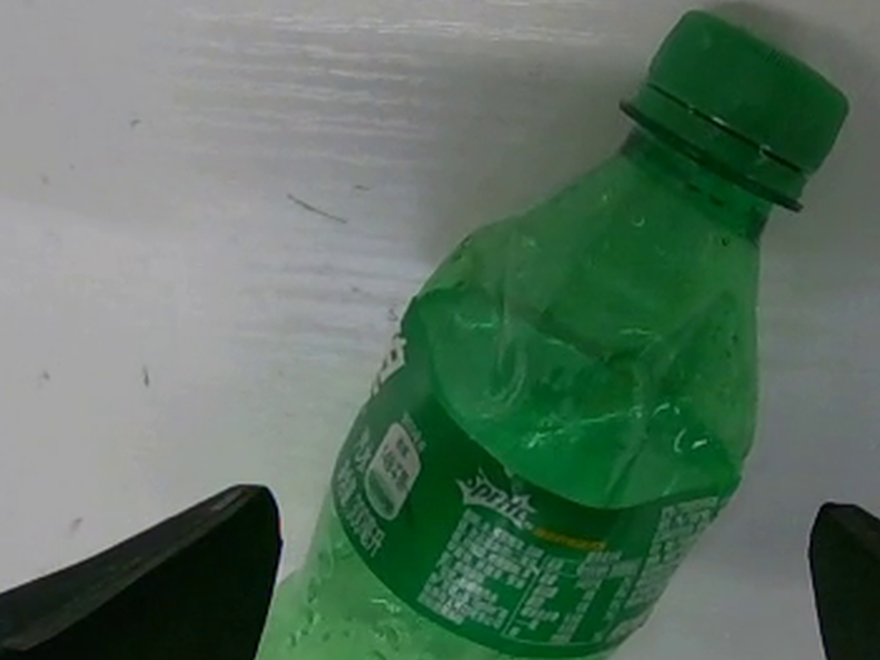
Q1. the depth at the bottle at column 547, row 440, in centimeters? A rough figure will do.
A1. 14 cm.

